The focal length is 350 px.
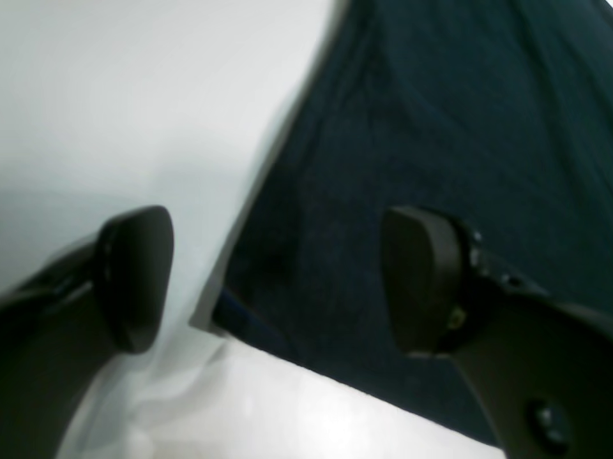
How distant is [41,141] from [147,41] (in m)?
0.052

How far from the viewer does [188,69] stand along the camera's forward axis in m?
0.127

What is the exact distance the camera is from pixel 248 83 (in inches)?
5.43

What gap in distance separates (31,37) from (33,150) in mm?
39

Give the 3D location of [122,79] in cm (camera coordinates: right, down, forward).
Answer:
(-6.4, -5.2, 11.5)

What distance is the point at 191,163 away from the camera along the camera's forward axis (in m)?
0.122

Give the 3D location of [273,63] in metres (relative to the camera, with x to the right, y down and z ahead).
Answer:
(-0.014, -0.070, 0.146)

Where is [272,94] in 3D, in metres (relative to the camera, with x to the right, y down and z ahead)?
(-0.014, -0.056, 0.143)

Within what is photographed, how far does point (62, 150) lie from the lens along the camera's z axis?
0.103 metres

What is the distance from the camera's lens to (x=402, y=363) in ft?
0.492

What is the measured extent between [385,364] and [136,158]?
12.5 centimetres

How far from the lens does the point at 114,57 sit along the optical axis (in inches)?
4.55

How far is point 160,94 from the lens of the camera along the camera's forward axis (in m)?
0.121

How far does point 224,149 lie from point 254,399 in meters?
0.091

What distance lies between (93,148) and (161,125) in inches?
0.93

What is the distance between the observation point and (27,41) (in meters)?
0.105

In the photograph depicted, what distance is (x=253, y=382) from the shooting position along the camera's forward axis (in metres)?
0.121

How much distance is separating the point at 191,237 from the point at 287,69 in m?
0.084
